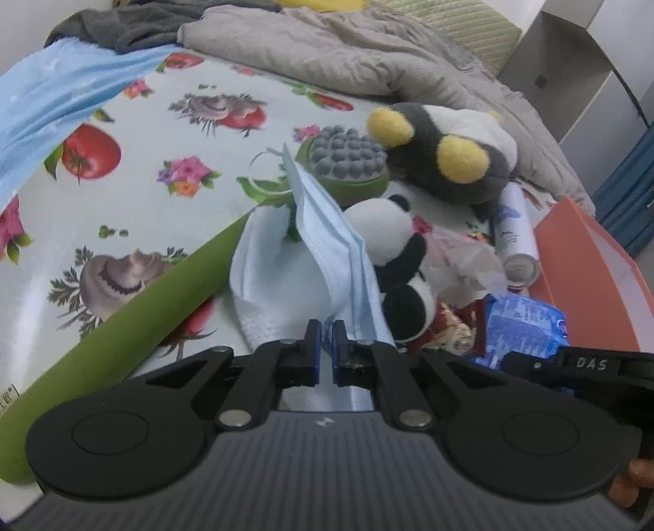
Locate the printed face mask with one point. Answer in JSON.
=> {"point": null}
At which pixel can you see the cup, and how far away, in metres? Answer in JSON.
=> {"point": null, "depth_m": null}
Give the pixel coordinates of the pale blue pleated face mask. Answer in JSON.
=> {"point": [327, 229]}
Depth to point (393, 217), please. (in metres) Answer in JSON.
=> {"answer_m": 0.206}
